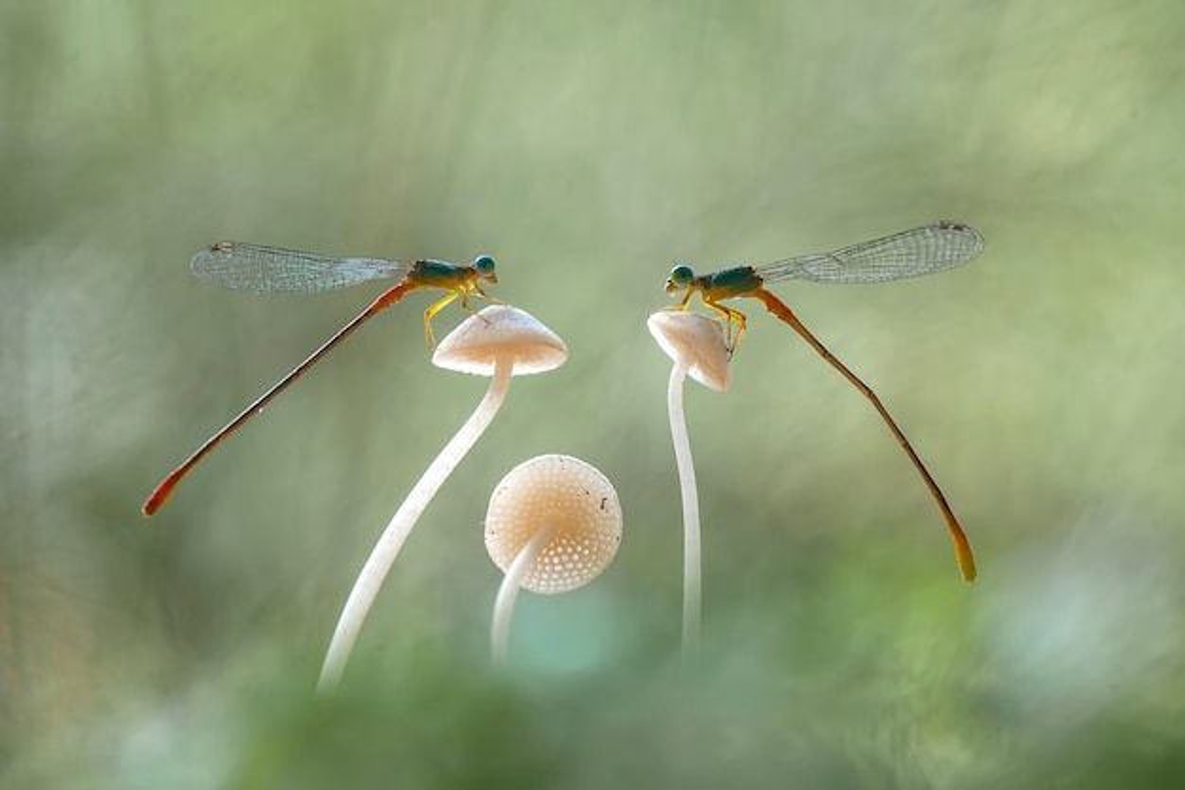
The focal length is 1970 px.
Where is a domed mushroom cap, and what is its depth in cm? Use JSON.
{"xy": [559, 510], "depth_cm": 17.1}
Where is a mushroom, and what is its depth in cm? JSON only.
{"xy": [474, 355], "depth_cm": 17.8}
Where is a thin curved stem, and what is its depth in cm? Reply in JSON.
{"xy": [406, 527], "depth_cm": 17.4}
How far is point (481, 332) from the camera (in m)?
0.174
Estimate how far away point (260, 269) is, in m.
0.246
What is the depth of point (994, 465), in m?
0.250
